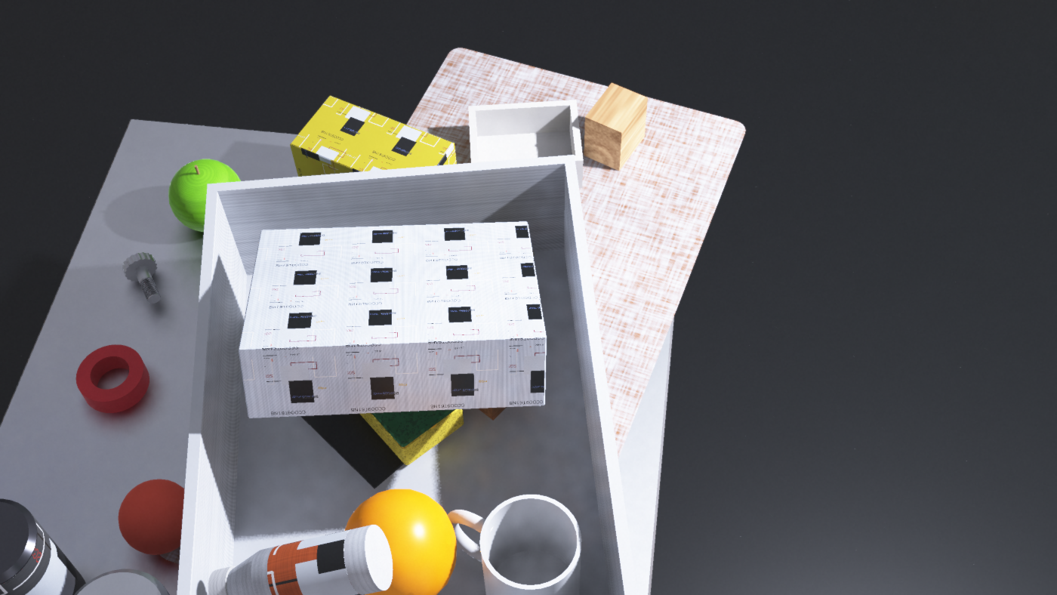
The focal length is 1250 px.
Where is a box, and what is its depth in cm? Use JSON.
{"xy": [392, 320], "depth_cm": 87.5}
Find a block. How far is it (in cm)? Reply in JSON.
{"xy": [615, 126], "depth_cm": 113.4}
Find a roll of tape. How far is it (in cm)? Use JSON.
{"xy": [105, 364], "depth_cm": 105.0}
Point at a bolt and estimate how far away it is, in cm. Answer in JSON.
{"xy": [143, 274], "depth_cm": 109.1}
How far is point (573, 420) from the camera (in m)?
1.02
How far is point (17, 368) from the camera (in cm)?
189.4
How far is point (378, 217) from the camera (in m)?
1.06
